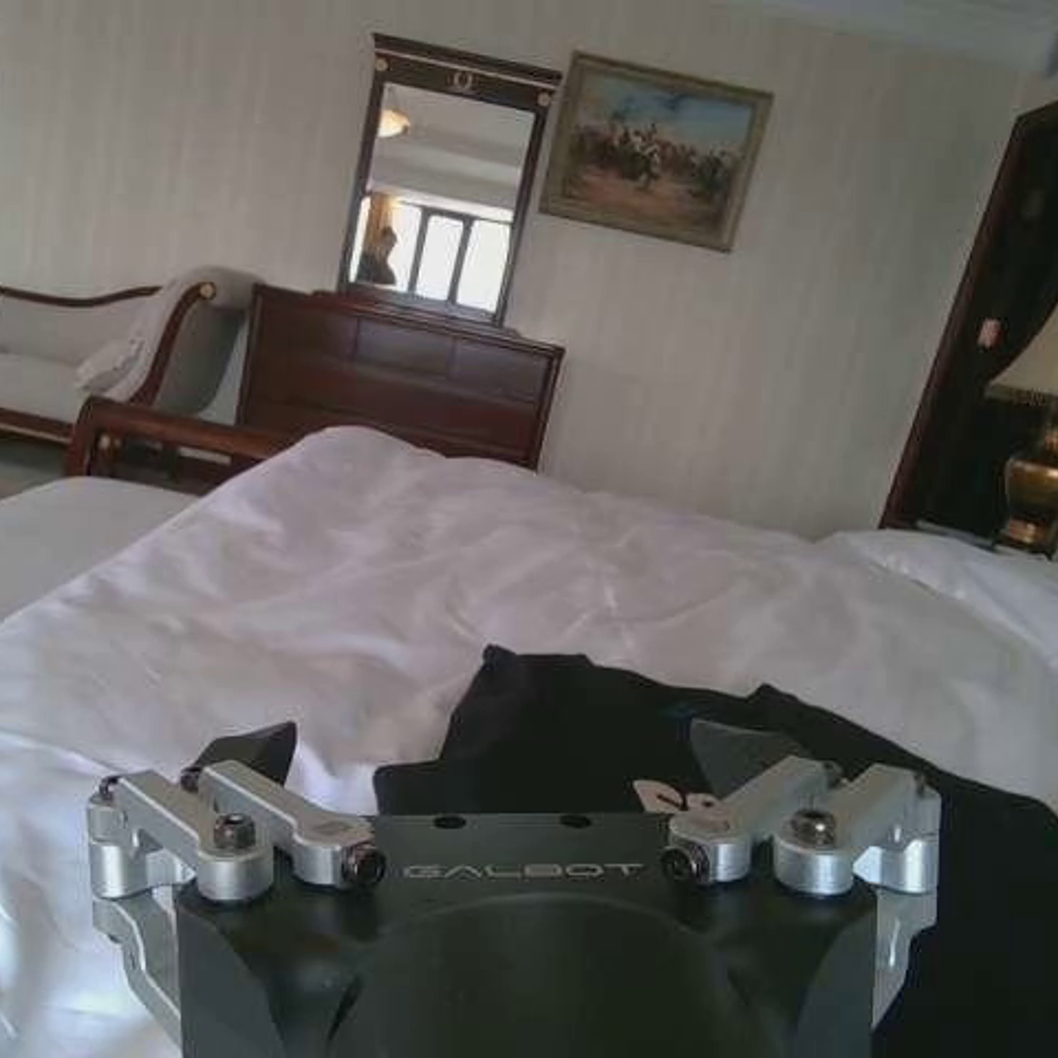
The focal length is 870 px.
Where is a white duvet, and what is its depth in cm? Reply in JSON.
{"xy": [336, 594], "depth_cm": 78.5}
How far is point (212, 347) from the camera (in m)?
3.200
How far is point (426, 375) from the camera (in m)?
3.191
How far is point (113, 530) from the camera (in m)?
1.395
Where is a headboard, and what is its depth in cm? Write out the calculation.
Position in the image: (457, 386)
Opposite edges: (247, 356), (551, 396)
Apparent span = sqrt((551 - 247)^2 + (396 - 356)^2) = 307 px
Physical span ≈ 112.4 cm
Depth = focal length * physical span / apparent span = 870 * 112.4 / 307 = 318.5 cm
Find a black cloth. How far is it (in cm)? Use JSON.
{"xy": [1030, 964], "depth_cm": 46.9}
